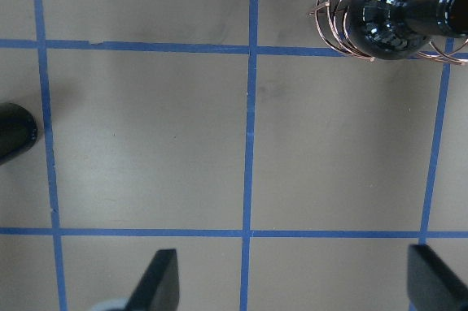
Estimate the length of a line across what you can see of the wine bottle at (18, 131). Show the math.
Physical span ~ 5.8 cm
Endpoints: (18, 105), (18, 154)
Apparent span = 154 - 105 = 49 px
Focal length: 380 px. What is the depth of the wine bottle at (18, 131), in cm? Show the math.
Depth = focal length * physical span / apparent span = 380 * 5.8 / 49 = 45.0 cm
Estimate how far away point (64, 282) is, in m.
0.50
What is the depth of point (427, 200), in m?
0.49
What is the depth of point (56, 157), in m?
0.46
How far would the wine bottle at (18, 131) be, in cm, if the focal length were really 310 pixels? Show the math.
Depth = focal length * physical span / apparent span = 310 * 5.8 / 49 = 36.7 cm
